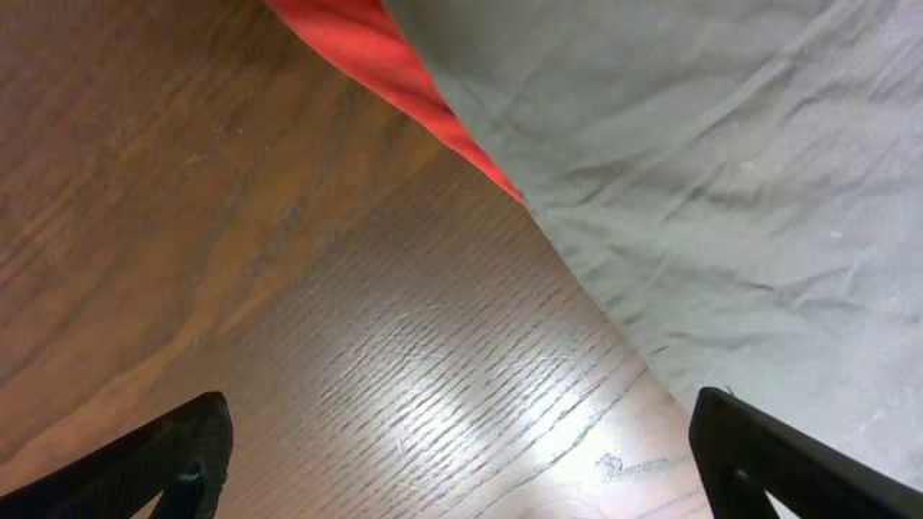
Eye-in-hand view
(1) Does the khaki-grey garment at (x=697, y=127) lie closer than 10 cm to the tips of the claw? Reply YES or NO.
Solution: NO
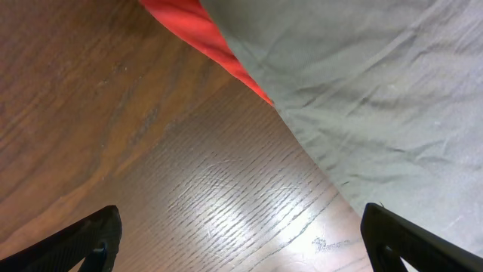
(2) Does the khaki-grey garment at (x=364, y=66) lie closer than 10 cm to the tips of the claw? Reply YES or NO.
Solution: NO
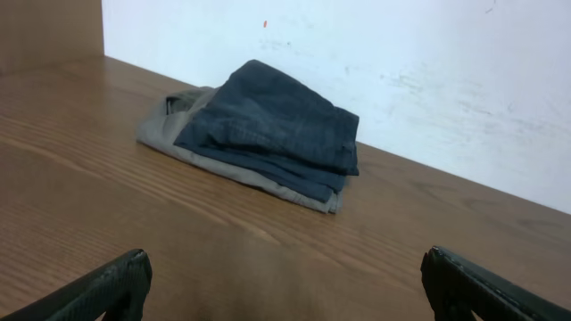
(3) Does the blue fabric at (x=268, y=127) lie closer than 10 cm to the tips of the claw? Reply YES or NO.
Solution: NO
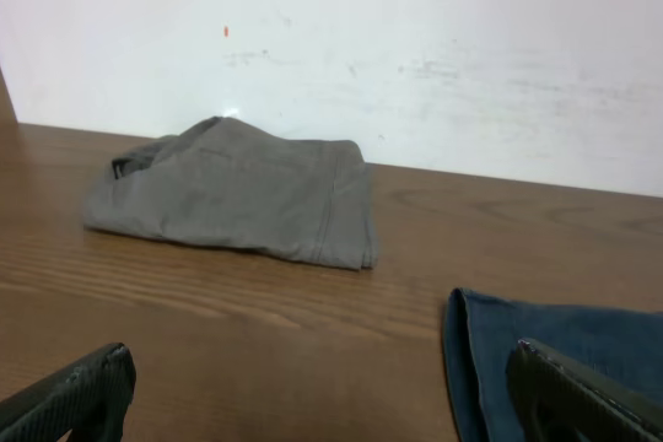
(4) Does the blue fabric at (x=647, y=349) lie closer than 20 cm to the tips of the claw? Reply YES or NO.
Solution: NO
